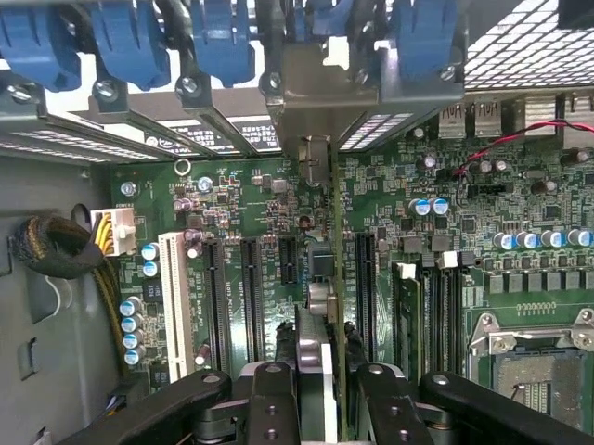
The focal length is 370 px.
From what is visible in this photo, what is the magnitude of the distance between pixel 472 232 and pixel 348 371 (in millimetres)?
124

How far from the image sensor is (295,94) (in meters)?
0.09

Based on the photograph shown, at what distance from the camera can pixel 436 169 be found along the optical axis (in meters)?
0.20

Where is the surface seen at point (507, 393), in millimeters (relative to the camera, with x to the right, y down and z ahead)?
(119, 94, 204)

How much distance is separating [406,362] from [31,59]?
19.4 cm

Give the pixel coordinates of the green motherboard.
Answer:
(233, 213)

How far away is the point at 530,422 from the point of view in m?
0.08

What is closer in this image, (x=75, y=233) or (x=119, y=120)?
(x=119, y=120)

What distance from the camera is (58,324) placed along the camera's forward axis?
16.2cm

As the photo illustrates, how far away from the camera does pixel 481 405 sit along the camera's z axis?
86 millimetres

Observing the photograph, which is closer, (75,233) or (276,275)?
(75,233)

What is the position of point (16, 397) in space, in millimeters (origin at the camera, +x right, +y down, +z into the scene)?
(-106, 65, 138)

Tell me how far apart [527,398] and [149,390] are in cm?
21.2

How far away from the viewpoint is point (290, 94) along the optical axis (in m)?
0.09

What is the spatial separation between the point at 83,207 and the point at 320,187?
0.404 ft

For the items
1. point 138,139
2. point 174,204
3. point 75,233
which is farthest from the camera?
point 174,204

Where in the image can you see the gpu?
(324, 297)

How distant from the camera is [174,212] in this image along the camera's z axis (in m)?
0.20

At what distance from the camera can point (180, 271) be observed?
19.0cm
